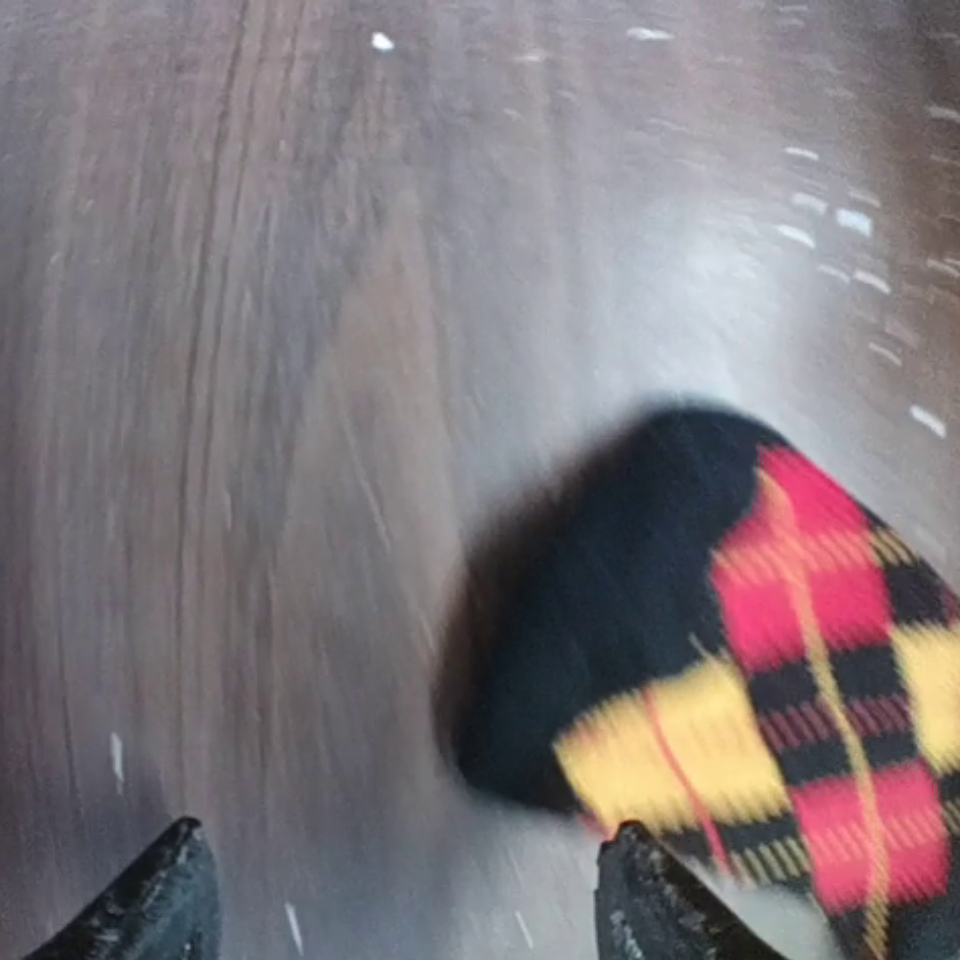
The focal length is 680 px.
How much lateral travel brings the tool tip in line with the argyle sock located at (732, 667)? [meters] 0.056 m right, roughly.
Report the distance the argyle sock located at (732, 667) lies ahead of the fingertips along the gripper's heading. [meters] Something like 0.023 m.
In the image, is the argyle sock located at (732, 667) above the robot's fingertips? Yes.
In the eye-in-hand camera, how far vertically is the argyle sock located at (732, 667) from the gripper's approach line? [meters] Roughly 0.018 m up.
